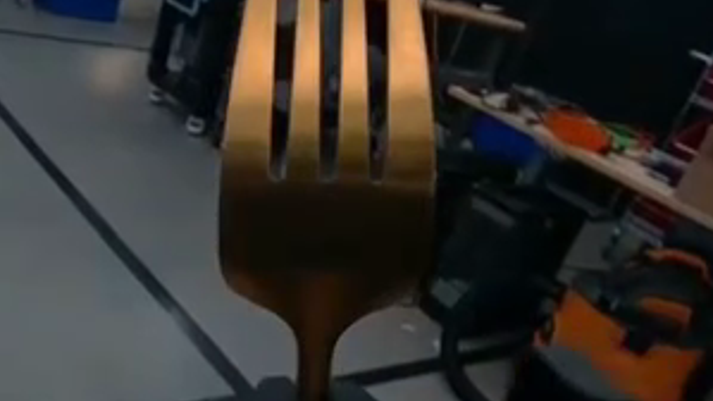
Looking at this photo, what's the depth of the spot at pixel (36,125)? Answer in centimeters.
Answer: ~342.8 centimeters
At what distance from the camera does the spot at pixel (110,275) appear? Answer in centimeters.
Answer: ~245.1 centimeters
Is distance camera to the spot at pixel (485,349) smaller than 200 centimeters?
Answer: no
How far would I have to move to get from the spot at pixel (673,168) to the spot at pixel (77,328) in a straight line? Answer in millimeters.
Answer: ~2174 millimeters
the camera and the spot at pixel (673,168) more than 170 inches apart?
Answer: no
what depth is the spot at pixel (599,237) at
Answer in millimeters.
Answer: ~3152 millimeters
